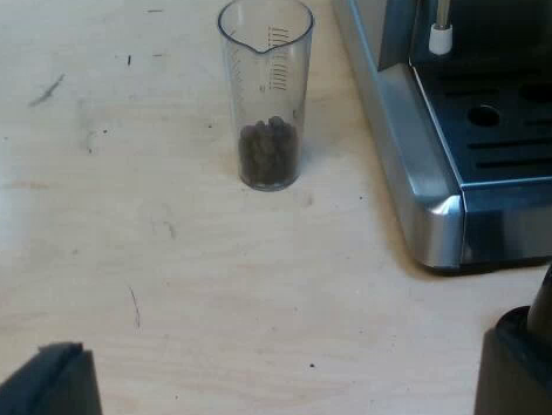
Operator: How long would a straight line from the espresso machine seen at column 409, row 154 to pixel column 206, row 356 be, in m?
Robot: I'd say 0.158 metres.
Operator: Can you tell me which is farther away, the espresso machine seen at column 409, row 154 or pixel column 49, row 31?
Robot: Pixel column 49, row 31 is further.
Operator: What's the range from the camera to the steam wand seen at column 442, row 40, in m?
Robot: Close to 0.410 metres.
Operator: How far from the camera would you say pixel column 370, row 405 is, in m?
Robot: 0.352 metres from the camera.
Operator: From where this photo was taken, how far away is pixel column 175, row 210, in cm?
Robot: It's roughly 44.1 centimetres from the lens.
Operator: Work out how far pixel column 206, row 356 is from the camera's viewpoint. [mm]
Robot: I'd estimate 371 millimetres.
